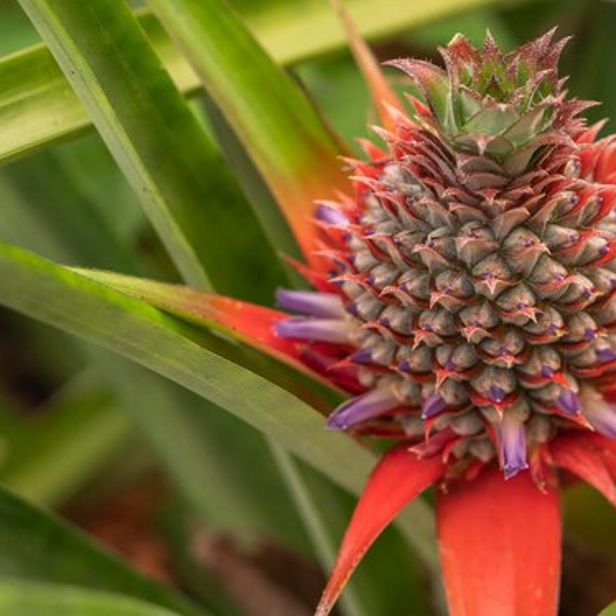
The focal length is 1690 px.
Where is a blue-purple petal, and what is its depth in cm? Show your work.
Location: (363, 409)
Edge pixels: (328, 424), (394, 396)
Size in pixels = √((394 − 328)² + (424 − 396)²) = 72 px
Real size ≈ 1.6 cm
Distance from the camera = focal length × real size ÷ size in pixels = 1690 × 1.6 ÷ 72 = 37.6 cm
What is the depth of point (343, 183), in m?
0.408
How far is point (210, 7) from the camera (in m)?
0.388
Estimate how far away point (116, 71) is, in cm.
37.2
